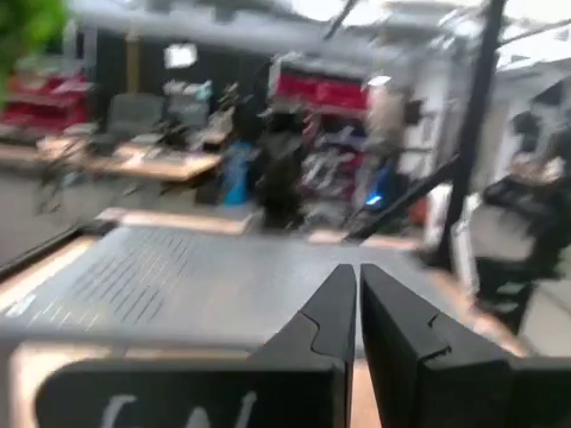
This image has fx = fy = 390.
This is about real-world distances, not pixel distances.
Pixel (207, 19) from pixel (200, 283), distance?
That's roughly 4.58 m.

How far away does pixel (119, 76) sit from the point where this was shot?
Somewhere near 4.27 m.

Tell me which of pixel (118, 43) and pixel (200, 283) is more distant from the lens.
Pixel (118, 43), it's more distant.

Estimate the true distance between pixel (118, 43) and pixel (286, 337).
Straight line: 4.87 m.

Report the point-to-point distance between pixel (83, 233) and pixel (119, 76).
Looks like 4.06 m.

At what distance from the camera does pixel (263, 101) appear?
Roughly 4.35 m.

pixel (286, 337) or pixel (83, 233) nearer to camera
Pixel (286, 337), by the look of it.

